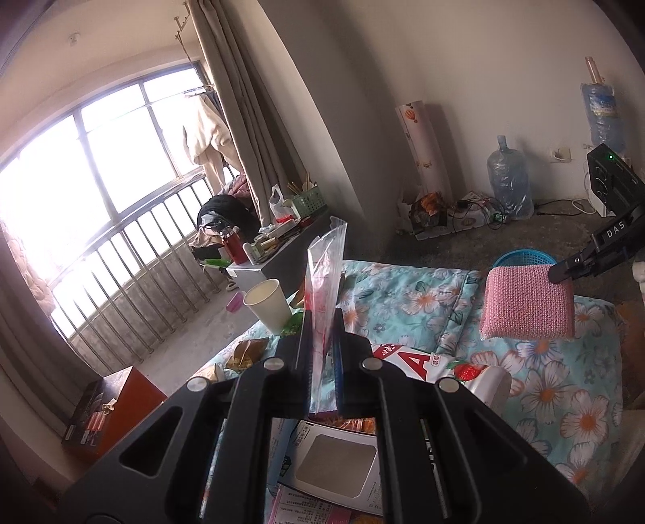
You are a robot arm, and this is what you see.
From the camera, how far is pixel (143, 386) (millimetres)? 669 millimetres
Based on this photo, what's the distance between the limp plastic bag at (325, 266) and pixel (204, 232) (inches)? 63.8 inches
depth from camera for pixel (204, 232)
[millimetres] 1522 millimetres
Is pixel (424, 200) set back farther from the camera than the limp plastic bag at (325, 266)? Yes
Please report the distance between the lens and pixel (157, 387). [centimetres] 121.9 centimetres
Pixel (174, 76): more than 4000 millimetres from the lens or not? No
